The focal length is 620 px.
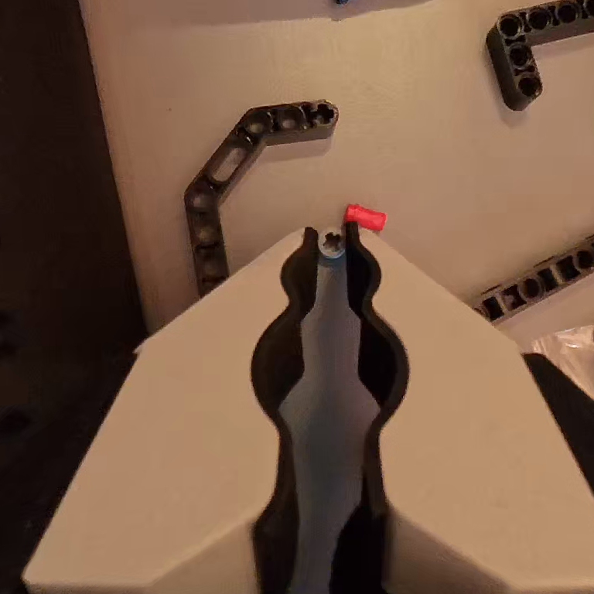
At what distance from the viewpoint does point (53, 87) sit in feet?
0.458

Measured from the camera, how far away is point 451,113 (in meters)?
0.160

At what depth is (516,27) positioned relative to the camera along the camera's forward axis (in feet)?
0.508

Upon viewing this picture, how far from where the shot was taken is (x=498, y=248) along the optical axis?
0.158 m

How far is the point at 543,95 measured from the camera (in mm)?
161
